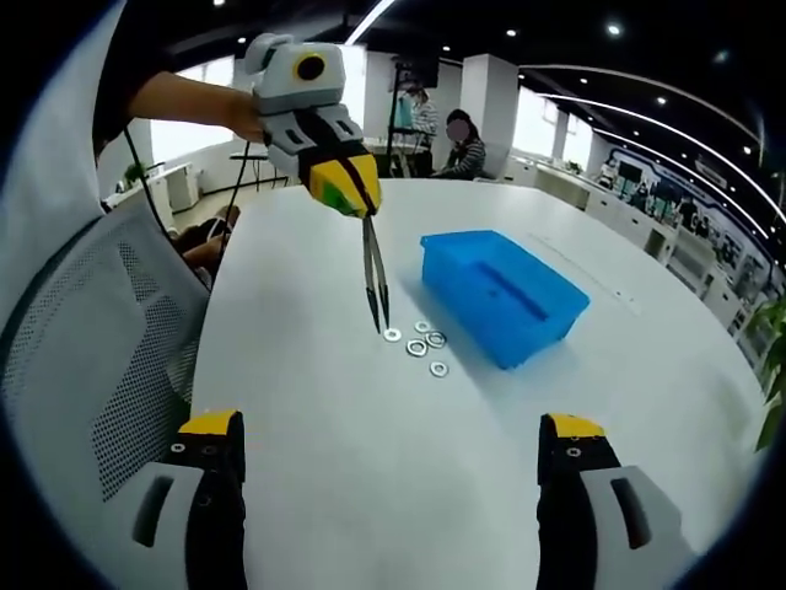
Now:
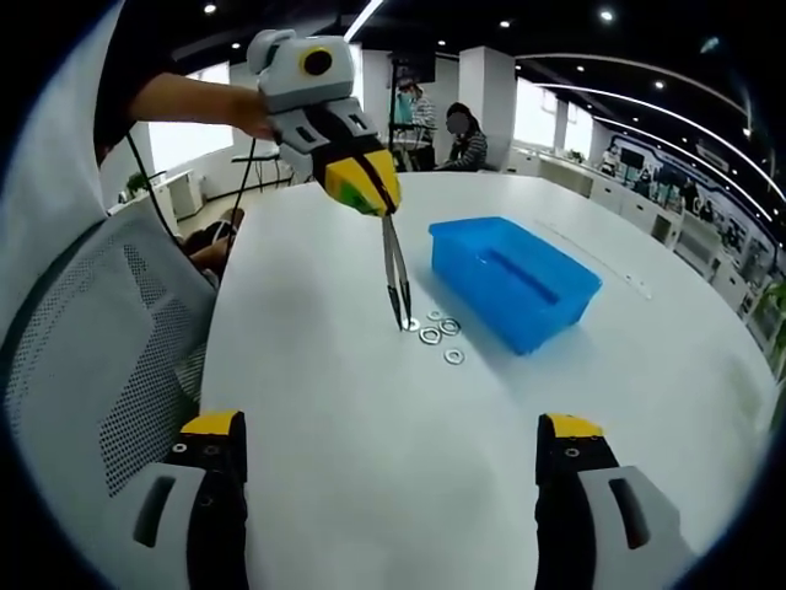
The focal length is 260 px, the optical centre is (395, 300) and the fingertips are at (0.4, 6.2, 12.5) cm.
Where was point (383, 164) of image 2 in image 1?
[366, 168]
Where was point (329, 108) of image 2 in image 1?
[318, 113]
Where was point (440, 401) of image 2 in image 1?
[424, 412]
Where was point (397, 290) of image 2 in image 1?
[375, 293]
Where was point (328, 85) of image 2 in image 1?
[319, 90]
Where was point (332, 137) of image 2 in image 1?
[319, 140]
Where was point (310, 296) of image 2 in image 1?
[298, 299]
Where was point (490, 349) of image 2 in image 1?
[475, 363]
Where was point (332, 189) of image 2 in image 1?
[315, 190]
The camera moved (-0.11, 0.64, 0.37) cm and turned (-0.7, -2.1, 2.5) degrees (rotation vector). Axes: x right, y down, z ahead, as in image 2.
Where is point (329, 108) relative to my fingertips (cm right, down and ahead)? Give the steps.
Match in image 1: (318, 113)
Lens distortion: too large to triangulate
Depth by eye ≈ 16.7 cm
Right of the camera ≈ -5.4 cm
Down from the camera ≈ -15.9 cm
Offset = (right, down, depth) - fingertips = (-5.4, -15.9, 16.7) - (0.4, 6.2, 12.5) = (-5.8, -22.1, 4.2) cm
Between the fingers? no
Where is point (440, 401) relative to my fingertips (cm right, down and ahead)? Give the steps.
Match in image 1: (424, 412)
Lens distortion: small
Without the rotation = (424, 412) rotated by (0.7, 2.1, -2.5) degrees = (438, 407)
Parallax in y = 407 - 401 = 6 px, too small to triangulate
Depth by eye ≈ 16.9 cm
Right of the camera ≈ 3.1 cm
Down from the camera ≈ 7.0 cm
Offset = (right, down, depth) - fingertips = (3.1, 7.0, 16.9) - (0.4, 6.2, 12.5) = (2.7, 0.8, 4.4) cm
Between the fingers? no
